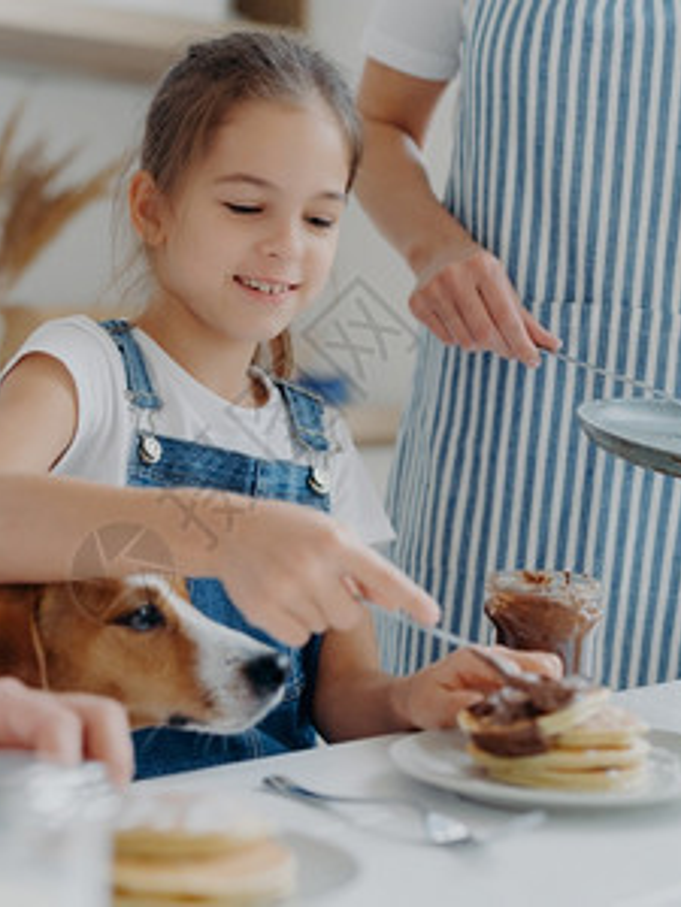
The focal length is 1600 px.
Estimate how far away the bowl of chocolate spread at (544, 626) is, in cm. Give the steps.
Edge pixels: (483, 608), (604, 608)
Physical size ≈ 8.9 cm
Size in pixels = 604 − 483 = 121 px
Distance from the camera = focal length × physical size ÷ size in pixels = 1600 × 8.9 ÷ 121 = 117.7 cm
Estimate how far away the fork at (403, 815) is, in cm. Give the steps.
Edge pixels: (261, 785), (539, 826)
Physical size ≈ 15.5 cm
Size in pixels = √((539 − 261)² + (826 − 785)²) = 281 px
Distance from the camera = focal length × physical size ÷ size in pixels = 1600 × 15.5 ÷ 281 = 88.3 cm
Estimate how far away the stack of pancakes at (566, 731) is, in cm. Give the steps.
Edge pixels: (460, 730), (646, 730)
Physical size ≈ 10.9 cm
Size in pixels = 646 − 460 = 186 px
Distance from the camera = focal length × physical size ÷ size in pixels = 1600 × 10.9 ÷ 186 = 93.8 cm
